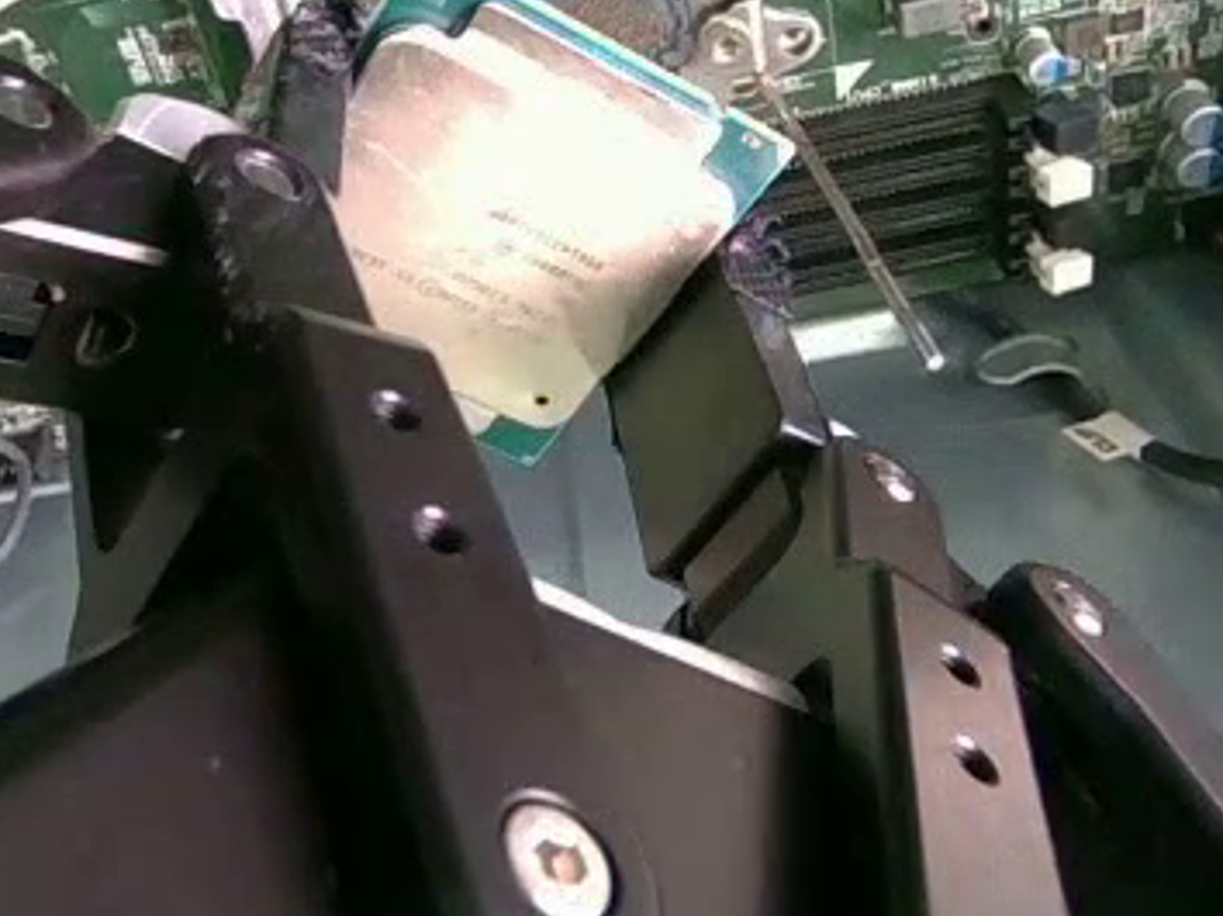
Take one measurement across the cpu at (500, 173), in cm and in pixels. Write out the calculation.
Physical size: about 4.4 cm
Edge pixels: (357, 51), (661, 311)
Size in the image = sqrt((661 - 357)^2 + (311 - 51)^2) = 400 px
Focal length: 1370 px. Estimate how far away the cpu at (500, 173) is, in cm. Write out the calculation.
Depth = focal length * physical size / size in the image = 1370 * 4.4 / 400 = 15.1 cm
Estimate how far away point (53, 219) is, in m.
0.106
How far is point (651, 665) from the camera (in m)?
0.088
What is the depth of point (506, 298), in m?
0.151
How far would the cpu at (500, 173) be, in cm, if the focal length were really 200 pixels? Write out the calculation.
Depth = focal length * physical size / size in the image = 200 * 4.4 / 400 = 2.2 cm
